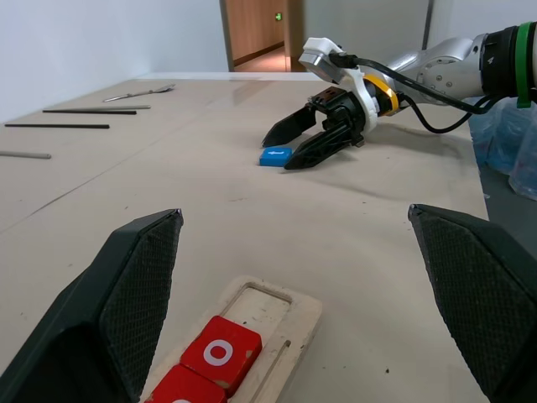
[INFO] width of the red block at (x=222, y=354): 3.1 cm
